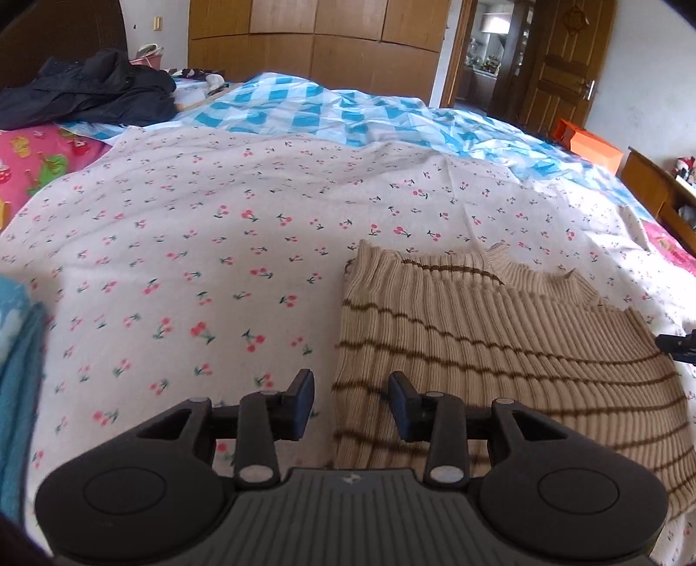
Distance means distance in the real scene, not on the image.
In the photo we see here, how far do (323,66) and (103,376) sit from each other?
217.4 cm

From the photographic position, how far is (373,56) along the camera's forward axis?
1647 millimetres

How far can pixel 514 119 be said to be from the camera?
100.09 inches

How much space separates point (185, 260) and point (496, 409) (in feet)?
0.832

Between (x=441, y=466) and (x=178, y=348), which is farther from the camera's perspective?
(x=178, y=348)

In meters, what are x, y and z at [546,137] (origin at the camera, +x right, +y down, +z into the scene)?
(0.842, -0.704, 1.072)

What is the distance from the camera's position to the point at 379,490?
55mm

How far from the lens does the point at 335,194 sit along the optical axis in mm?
353

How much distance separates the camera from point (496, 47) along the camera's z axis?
135.35 inches

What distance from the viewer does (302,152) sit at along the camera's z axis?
46.5 centimetres

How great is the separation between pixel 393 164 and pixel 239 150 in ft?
0.742

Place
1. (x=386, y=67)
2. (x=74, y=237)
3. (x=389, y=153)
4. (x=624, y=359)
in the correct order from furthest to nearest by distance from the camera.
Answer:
(x=386, y=67) > (x=389, y=153) > (x=74, y=237) > (x=624, y=359)

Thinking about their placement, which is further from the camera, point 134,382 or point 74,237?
point 74,237

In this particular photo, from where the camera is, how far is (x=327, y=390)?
0.191 m

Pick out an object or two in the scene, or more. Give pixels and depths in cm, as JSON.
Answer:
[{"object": "beige striped sweater", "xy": [500, 348], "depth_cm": 20.6}, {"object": "cherry-print sheet", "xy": [196, 244], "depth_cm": 26.5}]

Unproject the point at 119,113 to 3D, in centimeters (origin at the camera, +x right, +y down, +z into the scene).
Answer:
(-46.6, -38.0, 44.8)

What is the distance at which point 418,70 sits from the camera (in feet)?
5.688

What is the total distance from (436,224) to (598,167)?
3.075ft
